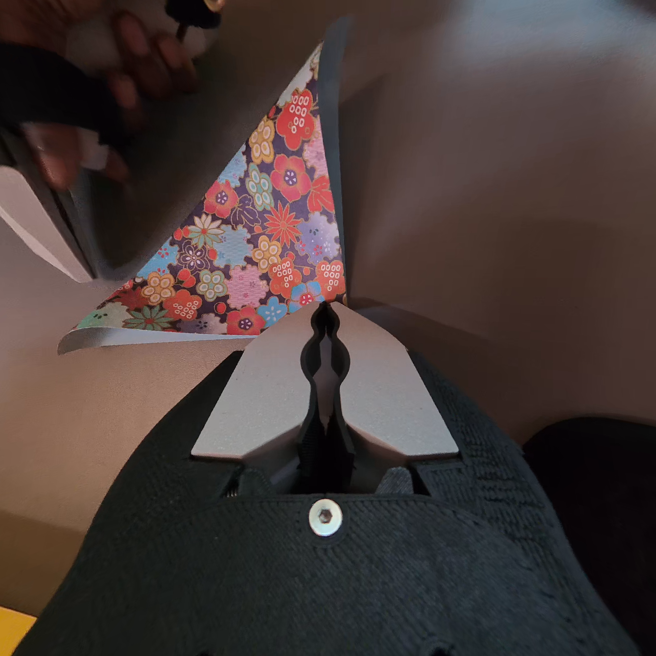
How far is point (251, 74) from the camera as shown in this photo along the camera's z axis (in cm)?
15.7

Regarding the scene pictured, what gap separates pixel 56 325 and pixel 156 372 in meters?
0.065

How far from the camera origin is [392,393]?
7.9cm

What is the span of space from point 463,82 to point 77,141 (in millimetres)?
190

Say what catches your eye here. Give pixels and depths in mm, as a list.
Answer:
- paper [270,227]: 142 mm
- grey worktop [496,213]: 144 mm

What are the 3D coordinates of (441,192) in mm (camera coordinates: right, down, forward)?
(60, -72, 146)

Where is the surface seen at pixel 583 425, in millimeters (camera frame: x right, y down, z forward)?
(120, 46, 130)

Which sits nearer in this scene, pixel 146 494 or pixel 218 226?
pixel 146 494

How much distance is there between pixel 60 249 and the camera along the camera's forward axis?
126 mm

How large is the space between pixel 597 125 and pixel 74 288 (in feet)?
0.969

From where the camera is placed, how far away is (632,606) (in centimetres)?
10.9

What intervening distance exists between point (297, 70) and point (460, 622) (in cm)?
22.3

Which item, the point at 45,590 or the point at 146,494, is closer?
the point at 146,494

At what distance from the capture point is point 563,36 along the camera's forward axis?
0.146 m

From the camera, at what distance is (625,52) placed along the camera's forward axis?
0.144 metres

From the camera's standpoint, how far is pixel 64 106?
4.25 inches

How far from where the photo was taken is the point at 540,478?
12.3 centimetres

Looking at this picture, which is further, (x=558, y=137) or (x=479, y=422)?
(x=558, y=137)
